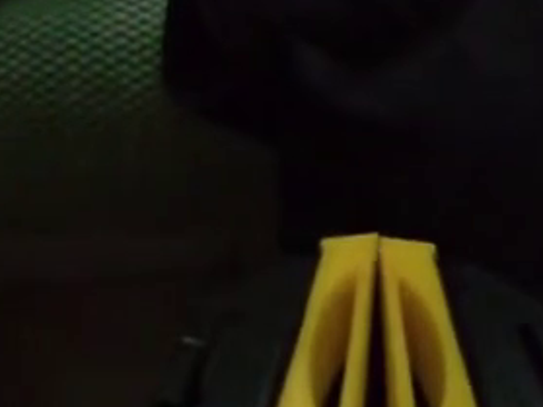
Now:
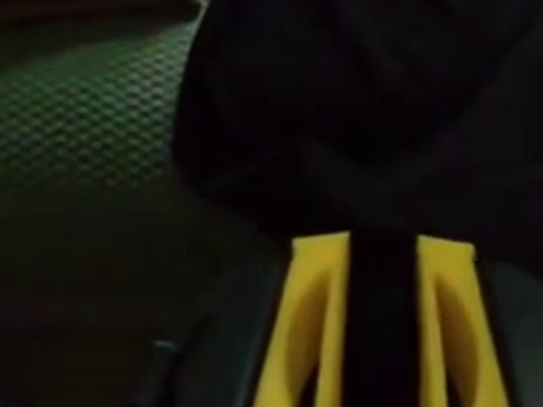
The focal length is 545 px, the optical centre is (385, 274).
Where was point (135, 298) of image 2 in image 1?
[135, 230]
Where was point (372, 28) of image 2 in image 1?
out of view
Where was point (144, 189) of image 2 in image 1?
[137, 114]
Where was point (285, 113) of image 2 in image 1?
[273, 29]
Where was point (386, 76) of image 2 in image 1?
out of view
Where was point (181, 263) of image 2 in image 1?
[179, 188]
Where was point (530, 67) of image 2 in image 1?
out of view
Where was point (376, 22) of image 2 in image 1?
out of view
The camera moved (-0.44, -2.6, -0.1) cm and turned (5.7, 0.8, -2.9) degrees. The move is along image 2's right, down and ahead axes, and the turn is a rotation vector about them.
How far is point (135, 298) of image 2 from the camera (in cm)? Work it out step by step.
Same point in image 1: (135, 230)
Lens distortion: too large to triangulate
Estimated depth ≈ 43.5 cm
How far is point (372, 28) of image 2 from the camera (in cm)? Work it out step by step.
Same point in image 1: out of view, so can't triangulate
Estimated depth ≈ 39.3 cm
